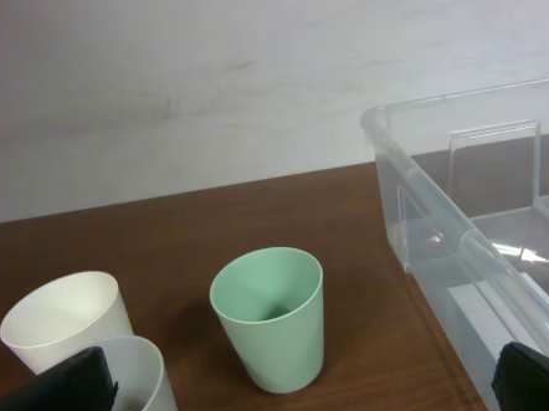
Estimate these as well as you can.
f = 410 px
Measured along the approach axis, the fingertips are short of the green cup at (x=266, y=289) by 19.0 centimeters.
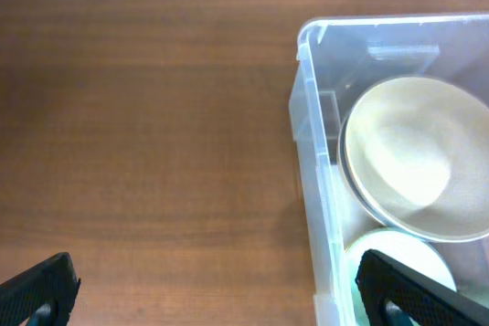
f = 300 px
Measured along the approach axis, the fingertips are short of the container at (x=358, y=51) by 31.4 centimeters.
